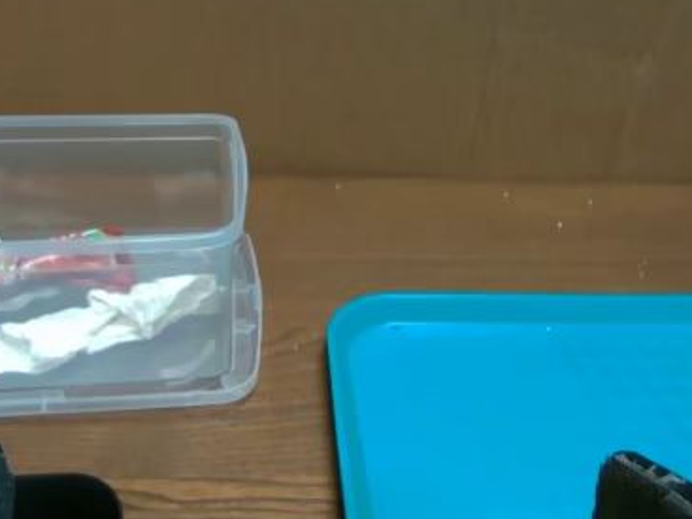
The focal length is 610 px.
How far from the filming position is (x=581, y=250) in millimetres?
511

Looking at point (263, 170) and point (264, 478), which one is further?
point (263, 170)

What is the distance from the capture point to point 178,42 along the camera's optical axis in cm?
54.3

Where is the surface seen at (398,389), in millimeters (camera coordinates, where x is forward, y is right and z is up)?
(352, 30, -74)

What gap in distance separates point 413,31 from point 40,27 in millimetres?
334

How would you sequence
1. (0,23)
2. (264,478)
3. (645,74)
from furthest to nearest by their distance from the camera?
1. (645,74)
2. (0,23)
3. (264,478)

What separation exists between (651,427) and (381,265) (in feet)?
0.69

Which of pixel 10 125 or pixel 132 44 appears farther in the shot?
pixel 132 44

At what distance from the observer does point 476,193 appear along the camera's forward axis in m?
0.59

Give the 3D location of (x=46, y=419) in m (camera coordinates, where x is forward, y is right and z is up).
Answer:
(0.313, -0.158, -0.085)

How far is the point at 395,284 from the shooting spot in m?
0.45

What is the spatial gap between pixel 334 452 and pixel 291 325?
0.11 m

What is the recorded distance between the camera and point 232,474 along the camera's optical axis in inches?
11.59

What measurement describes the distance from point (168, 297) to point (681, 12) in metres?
0.52

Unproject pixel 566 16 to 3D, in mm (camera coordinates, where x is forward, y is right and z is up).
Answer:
(554, 195, 216)

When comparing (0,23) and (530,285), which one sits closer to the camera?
(530,285)

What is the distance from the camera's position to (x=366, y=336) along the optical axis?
0.39 m

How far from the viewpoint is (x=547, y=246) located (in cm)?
51.4

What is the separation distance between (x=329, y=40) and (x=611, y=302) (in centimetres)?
32.4

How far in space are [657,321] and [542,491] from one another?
186 millimetres

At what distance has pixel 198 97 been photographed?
0.57 meters

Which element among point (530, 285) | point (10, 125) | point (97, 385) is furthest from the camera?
point (530, 285)

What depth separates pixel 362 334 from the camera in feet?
1.28
